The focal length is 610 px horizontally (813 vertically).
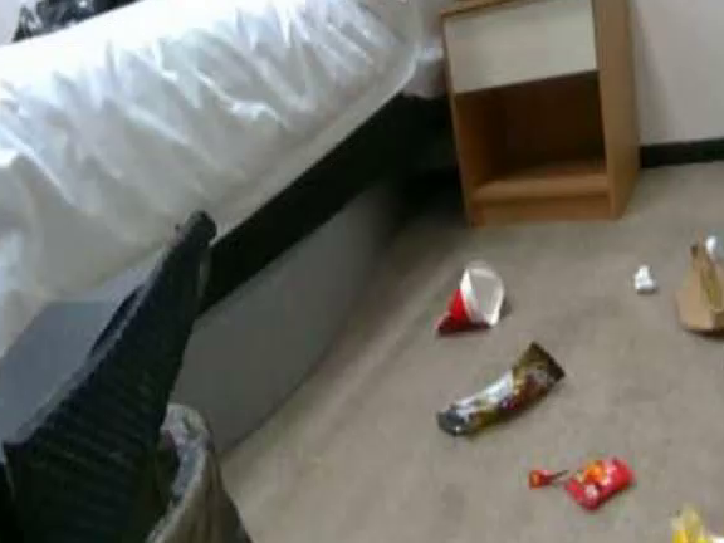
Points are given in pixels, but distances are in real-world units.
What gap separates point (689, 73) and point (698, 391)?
873mm

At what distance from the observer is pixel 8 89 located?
2.521 feet

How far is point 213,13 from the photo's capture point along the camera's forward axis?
1.019 meters

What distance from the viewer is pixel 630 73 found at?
1467 mm

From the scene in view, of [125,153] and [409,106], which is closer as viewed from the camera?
[125,153]

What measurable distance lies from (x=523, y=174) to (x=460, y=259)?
0.295 metres

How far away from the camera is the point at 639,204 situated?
140.2 cm

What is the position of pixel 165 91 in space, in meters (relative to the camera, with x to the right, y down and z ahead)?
(-0.278, -0.194, 0.912)

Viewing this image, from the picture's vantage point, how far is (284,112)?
1074 mm

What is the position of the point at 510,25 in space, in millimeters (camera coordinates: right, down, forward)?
(334, -412, 1342)

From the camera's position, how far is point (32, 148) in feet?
2.510

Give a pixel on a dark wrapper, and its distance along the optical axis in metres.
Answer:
(502, 390), 0.924 metres

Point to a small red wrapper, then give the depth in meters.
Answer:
[595,478], 0.738 meters

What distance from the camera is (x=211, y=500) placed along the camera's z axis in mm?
449

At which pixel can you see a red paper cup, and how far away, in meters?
(478, 299), 1.142 meters

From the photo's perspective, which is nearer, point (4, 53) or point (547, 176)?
point (4, 53)

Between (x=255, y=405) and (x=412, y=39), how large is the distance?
66.4 centimetres

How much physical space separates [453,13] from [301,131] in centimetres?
50.8

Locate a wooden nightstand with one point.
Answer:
(547, 91)

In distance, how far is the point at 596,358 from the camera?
37.65 inches

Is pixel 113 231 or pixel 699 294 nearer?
pixel 113 231
